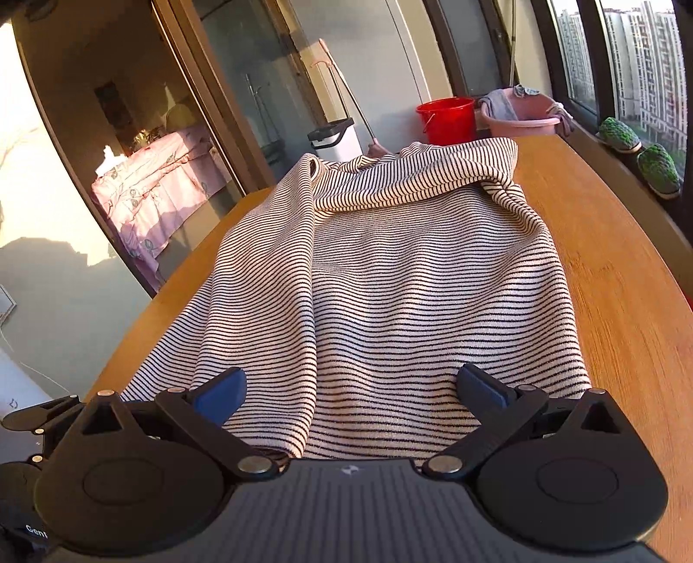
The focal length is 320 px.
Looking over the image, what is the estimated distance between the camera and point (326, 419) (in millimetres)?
152

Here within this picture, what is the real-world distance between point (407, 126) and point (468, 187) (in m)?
1.783

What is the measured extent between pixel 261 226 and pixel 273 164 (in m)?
1.504

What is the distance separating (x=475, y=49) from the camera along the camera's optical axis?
1.342 metres

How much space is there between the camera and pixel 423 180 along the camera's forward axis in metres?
0.269

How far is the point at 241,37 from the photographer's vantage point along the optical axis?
145.2 centimetres

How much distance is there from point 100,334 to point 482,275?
812 millimetres

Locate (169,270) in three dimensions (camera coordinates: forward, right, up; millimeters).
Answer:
(1480, -940, 119)

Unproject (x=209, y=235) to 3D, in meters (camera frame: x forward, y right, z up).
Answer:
(0.466, -0.222, 0.092)

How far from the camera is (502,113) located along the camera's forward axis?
4.305ft

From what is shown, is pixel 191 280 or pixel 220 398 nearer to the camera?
pixel 220 398

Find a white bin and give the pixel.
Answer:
[338, 137]

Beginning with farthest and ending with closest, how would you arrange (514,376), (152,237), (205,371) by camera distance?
(152,237) > (205,371) > (514,376)

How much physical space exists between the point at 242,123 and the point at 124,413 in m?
1.428

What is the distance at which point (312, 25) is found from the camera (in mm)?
1418

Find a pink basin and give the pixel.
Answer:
[524, 115]

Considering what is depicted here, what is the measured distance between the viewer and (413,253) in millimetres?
230

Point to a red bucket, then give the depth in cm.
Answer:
(446, 117), 138.5 cm

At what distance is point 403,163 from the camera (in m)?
0.316
